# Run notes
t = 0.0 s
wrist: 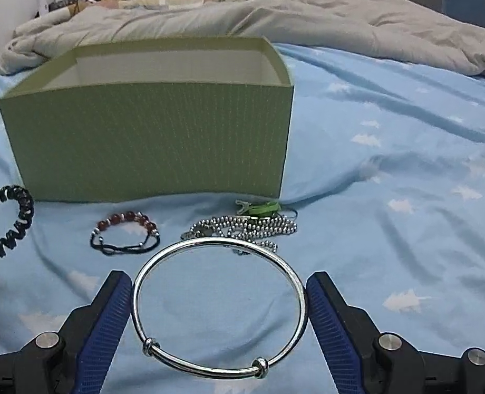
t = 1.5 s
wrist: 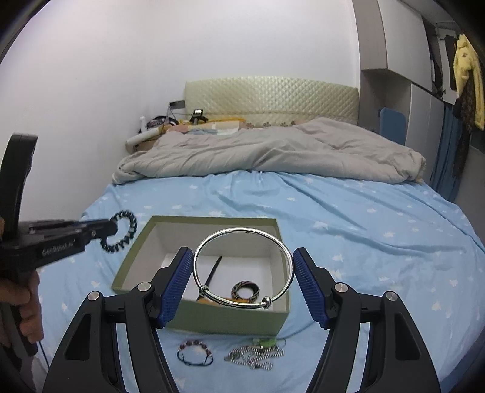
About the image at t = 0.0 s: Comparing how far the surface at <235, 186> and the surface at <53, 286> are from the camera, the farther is the surface at <235, 186>.
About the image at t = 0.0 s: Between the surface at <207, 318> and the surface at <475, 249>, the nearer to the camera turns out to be the surface at <207, 318>.
